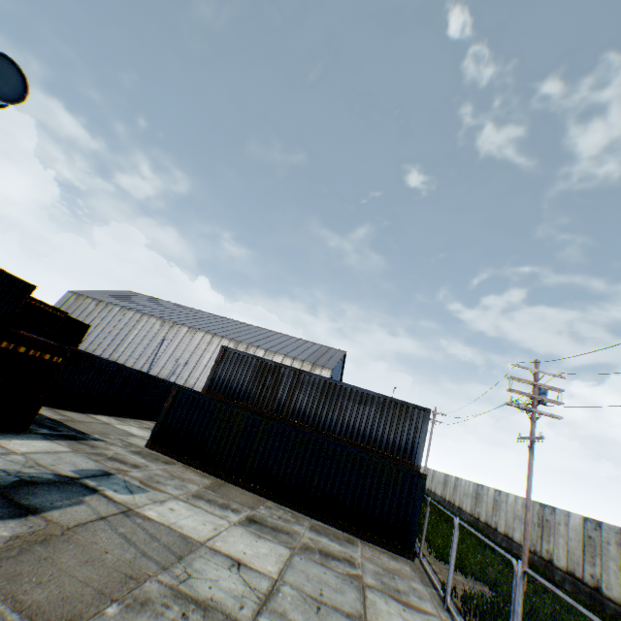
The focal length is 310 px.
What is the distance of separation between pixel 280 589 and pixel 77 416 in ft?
48.0

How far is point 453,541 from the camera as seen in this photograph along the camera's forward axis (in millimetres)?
9016

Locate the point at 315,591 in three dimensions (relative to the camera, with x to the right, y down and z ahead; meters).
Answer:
(0.12, 6.25, 6.91)

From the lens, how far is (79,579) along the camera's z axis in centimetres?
477

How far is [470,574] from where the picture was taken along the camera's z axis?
13070 millimetres

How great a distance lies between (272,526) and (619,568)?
604 inches

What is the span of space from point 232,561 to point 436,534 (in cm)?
1574

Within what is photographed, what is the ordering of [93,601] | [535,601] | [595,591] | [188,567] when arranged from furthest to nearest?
[595,591]
[535,601]
[188,567]
[93,601]

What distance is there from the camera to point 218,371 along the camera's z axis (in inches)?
714

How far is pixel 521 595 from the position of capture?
5.51 meters

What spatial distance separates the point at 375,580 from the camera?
8.59 meters

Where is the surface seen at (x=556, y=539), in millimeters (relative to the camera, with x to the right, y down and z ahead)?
(13764, 12787, 17375)

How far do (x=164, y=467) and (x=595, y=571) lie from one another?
65.6 feet

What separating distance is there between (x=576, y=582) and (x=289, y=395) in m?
16.7

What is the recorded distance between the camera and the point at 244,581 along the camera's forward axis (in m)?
6.30

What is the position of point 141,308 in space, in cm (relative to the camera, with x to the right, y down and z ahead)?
(-2885, -41, 5291)

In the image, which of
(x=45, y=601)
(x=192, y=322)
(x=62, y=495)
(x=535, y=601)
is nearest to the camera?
(x=45, y=601)

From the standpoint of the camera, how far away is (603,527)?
14.6m

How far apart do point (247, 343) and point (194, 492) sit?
1400 inches

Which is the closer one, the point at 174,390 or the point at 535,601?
the point at 535,601

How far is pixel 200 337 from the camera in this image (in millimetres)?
46906

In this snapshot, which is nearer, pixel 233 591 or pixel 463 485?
pixel 233 591

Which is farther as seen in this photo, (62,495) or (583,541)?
(583,541)
